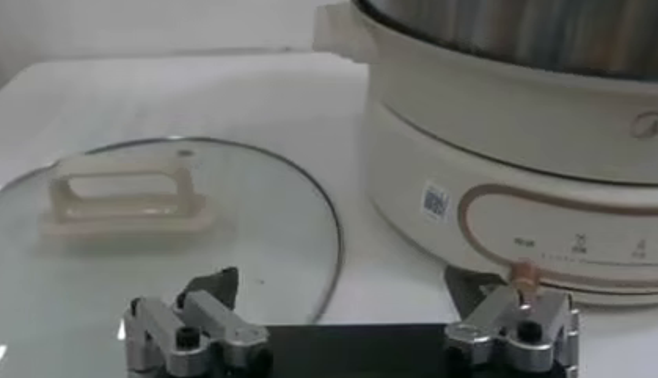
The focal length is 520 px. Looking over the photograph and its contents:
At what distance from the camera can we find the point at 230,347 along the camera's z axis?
0.496 ft

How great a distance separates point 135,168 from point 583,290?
10.67 inches

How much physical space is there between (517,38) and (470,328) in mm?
140

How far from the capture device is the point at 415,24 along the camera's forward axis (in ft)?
0.898

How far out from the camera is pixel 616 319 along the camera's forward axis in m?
0.309

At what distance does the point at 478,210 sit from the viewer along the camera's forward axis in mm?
297

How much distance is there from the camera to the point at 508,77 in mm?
246

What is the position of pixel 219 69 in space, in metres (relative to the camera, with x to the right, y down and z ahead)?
(-0.134, -0.145, 0.617)

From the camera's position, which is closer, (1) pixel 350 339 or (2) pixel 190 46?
(1) pixel 350 339

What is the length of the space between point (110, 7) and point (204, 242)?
41.2 centimetres

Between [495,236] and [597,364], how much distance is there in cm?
8.5

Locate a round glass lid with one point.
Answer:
(109, 273)

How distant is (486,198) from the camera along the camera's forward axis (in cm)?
29.0

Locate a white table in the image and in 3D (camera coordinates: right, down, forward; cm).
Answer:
[44, 98], at (-31.7, -10.1, 55.9)

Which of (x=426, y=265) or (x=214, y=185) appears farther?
(x=214, y=185)

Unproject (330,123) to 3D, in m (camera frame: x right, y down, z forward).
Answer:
(0.001, -0.065, 0.507)

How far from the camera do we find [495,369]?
0.153m

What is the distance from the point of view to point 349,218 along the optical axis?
38.6 cm

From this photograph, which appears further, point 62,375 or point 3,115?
point 3,115
